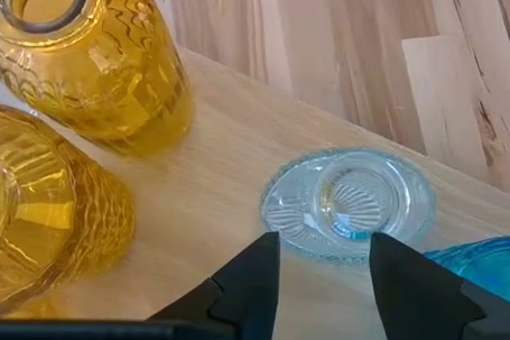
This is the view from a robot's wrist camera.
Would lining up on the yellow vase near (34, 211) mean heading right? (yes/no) no
